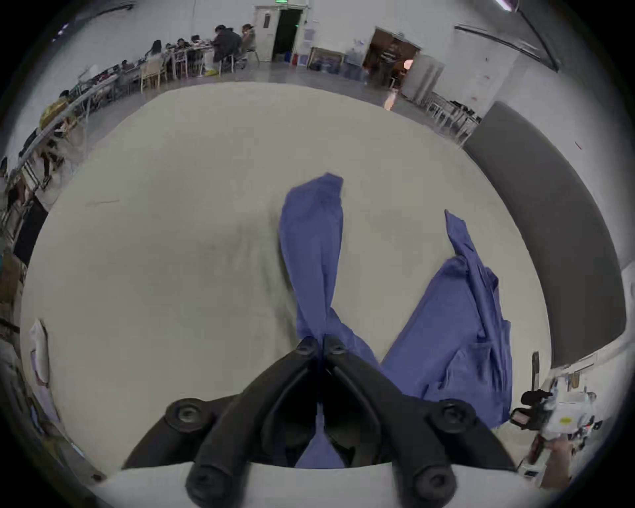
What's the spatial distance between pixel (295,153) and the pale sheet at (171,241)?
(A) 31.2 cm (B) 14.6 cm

A

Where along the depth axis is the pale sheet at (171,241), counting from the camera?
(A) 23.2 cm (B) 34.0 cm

A

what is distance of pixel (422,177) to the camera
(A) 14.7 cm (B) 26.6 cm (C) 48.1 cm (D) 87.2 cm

C

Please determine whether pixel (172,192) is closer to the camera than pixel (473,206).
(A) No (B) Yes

B

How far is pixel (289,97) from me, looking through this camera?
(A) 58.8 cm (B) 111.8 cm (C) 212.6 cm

A

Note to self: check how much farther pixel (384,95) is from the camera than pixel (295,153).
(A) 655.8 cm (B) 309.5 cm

B

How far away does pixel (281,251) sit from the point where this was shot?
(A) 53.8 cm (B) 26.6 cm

B

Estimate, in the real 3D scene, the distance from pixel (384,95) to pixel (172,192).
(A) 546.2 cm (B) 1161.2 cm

A

